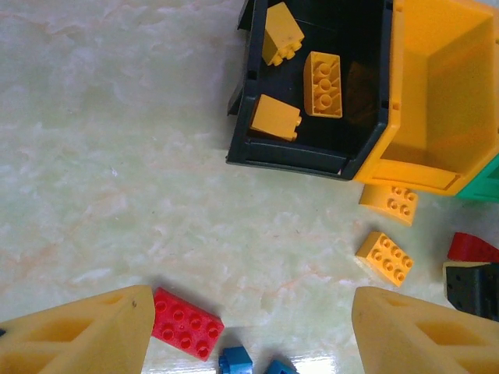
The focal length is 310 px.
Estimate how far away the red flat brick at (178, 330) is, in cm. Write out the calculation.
Physical size ≈ 3.4 cm
Edge pixels: (171, 345), (192, 305)
Size in the image = √((192 - 171)² + (345 - 305)²) = 45 px
Depth = focal length · physical size / size in the image = 310 · 3.4 / 45 = 23.4 cm
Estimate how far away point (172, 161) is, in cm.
27.8
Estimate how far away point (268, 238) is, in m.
0.29
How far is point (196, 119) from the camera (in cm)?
28.7
